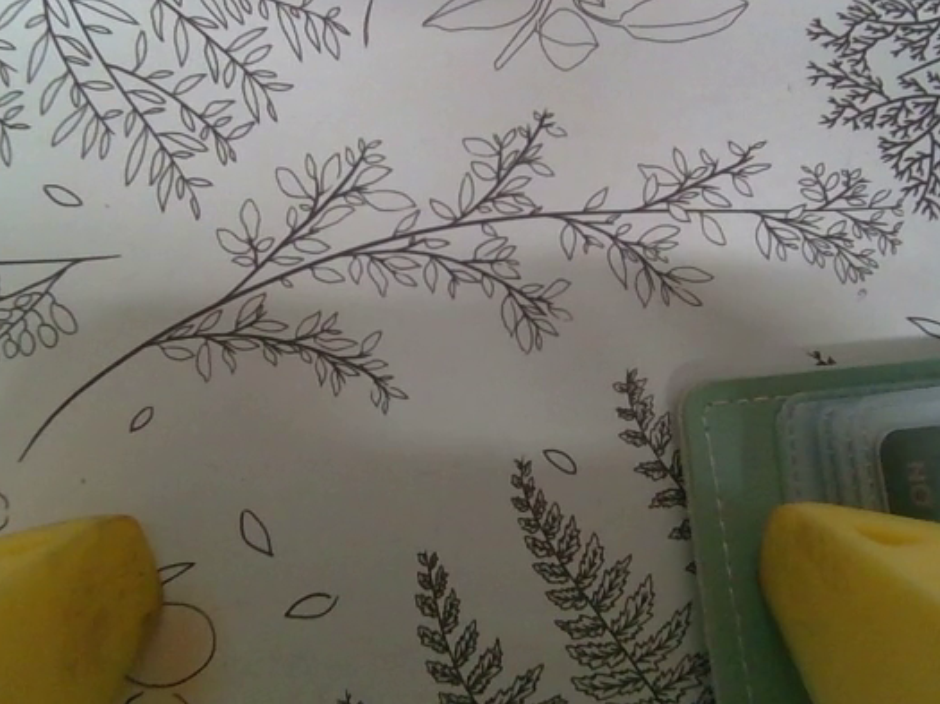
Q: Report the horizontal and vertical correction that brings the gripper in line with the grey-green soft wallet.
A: Right: 3.5 cm / up: 1.1 cm
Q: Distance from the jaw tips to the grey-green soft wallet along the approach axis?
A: 1.0 cm
